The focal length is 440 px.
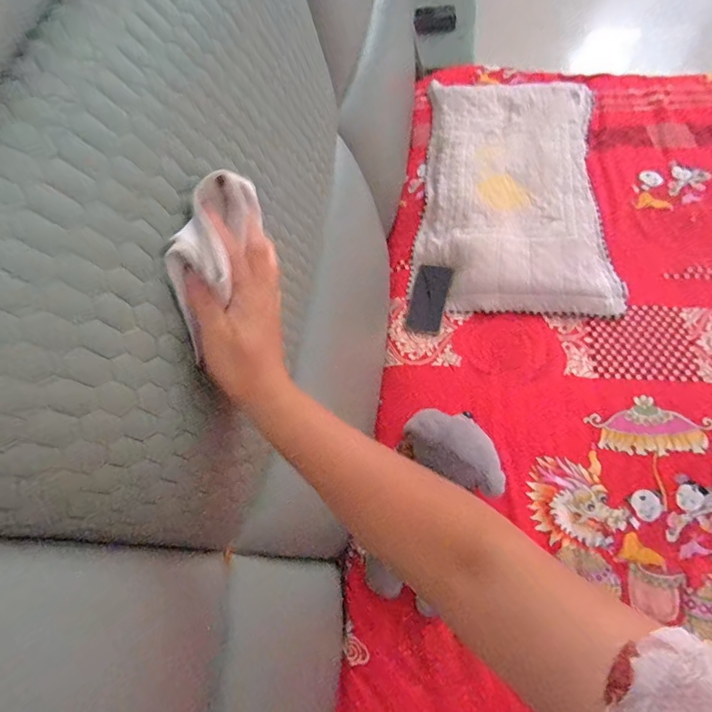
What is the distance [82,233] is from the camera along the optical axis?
0.820 feet

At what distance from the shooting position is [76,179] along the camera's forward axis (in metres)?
0.25

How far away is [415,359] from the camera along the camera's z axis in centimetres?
88.7

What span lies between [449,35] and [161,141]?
151.2 cm

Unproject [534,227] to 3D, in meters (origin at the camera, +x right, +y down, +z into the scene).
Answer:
(0.379, -0.273, 0.941)

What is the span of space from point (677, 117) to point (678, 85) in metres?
0.12

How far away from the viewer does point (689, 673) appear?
202 mm

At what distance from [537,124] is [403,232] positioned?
45.8cm

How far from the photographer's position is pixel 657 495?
73.8 cm

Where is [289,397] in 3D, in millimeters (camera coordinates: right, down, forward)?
(-50, 31, 333)

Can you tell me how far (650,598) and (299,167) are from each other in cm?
80.6

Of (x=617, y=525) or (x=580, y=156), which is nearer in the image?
(x=617, y=525)

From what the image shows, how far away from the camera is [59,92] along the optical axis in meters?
0.25

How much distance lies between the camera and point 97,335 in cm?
25.5

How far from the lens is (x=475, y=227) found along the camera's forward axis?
0.95 m

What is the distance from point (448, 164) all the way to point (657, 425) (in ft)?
2.33

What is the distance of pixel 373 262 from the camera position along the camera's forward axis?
0.88 metres

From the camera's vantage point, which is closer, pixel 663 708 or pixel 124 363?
pixel 663 708

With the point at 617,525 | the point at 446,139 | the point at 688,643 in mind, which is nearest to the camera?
the point at 688,643

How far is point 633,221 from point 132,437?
1.09 meters

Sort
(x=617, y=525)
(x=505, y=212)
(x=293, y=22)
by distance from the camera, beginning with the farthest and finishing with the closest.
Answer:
(x=505, y=212) > (x=617, y=525) > (x=293, y=22)

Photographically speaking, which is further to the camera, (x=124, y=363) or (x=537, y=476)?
(x=537, y=476)

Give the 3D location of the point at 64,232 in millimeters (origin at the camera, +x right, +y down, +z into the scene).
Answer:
(-159, -67, 242)
